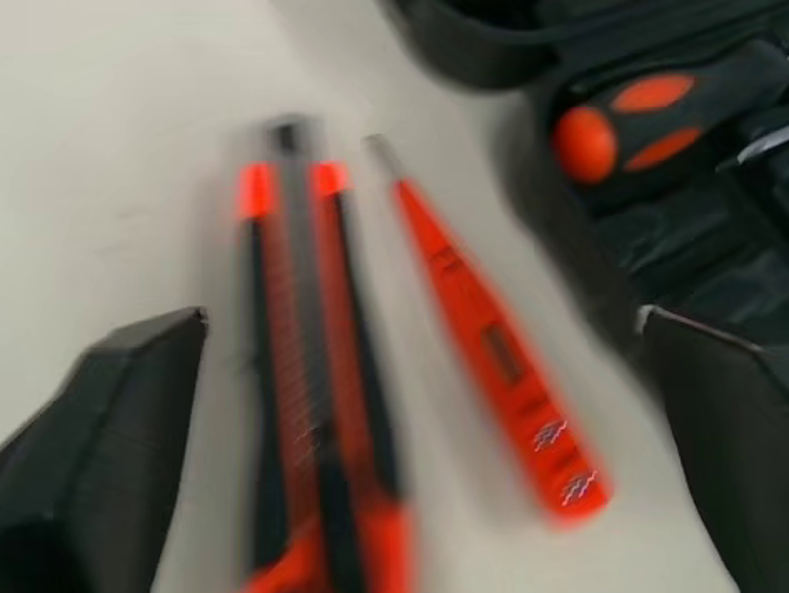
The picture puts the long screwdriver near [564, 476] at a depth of 16.0 centimetres.
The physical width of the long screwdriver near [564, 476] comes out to 1.6 centimetres.
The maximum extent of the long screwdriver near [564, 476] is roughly 11.6 centimetres.
